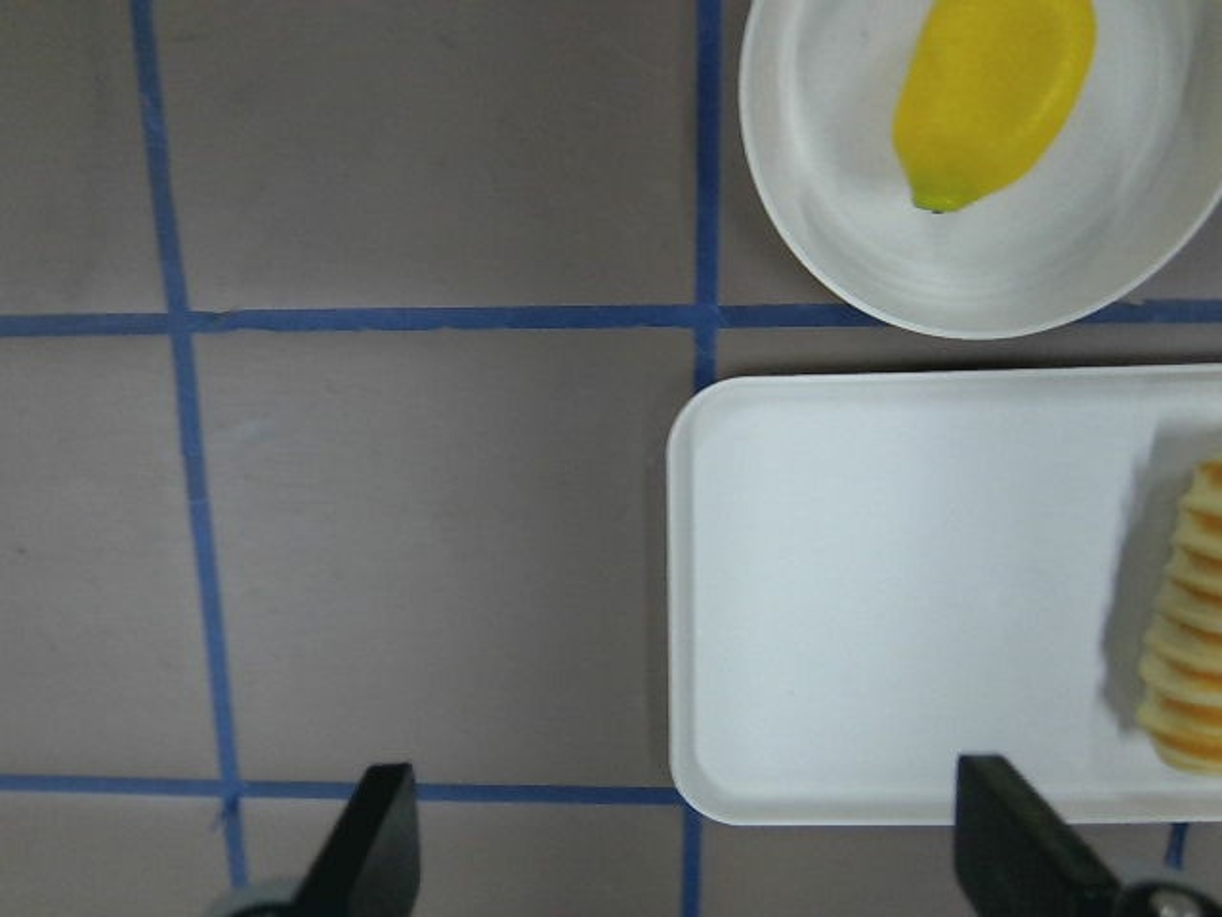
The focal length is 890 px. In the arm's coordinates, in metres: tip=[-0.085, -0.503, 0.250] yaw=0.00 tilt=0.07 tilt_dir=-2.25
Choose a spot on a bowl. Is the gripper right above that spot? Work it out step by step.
Bowl: pixel (1054, 247)
Going straight down, the gripper lands at: (666, 494)
Gap right in the picture ~ 0.164 m
Gap up in the picture ~ 0.106 m
Picture right, in the arm's axes = (cos(yaw), sin(yaw)) = (cos(0.00), sin(0.00)) = (1.000, 0.000)
Picture up, in the arm's axes = (-sin(yaw), cos(yaw)) = (0.000, 1.000)
Move = gap right * picture right + gap up * picture up = 0.164 * (1.000, 0.000) + 0.106 * (0.000, 1.000) = (0.164, 0.106) m
Goal = tip + move = (-0.085, -0.503) + (0.164, 0.106) = (0.079, -0.397) m
Length of the move = sqrt(0.164**2 + 0.106**2) = 0.195 m
Lined up (within 0.02 m)? 0.195 >= 0.02, so no
